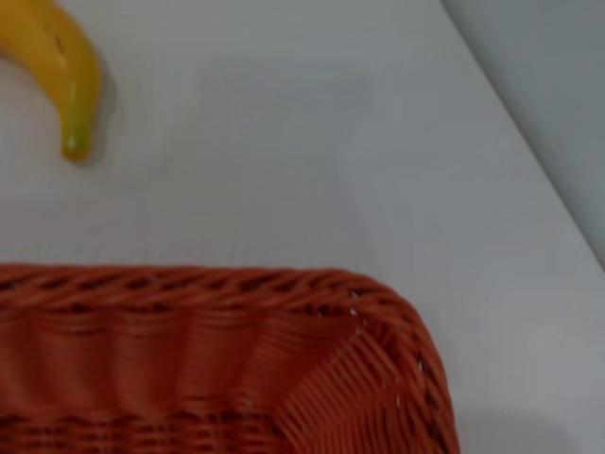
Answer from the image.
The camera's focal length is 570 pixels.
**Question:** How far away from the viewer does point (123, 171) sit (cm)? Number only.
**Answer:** 28.4

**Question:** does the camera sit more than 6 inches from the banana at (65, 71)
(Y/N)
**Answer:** Y

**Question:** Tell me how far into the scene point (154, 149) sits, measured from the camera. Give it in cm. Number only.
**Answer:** 29.3

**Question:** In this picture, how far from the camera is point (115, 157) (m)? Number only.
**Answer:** 0.285

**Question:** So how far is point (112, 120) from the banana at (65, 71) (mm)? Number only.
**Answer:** 33

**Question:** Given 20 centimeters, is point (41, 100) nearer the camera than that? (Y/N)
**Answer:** N

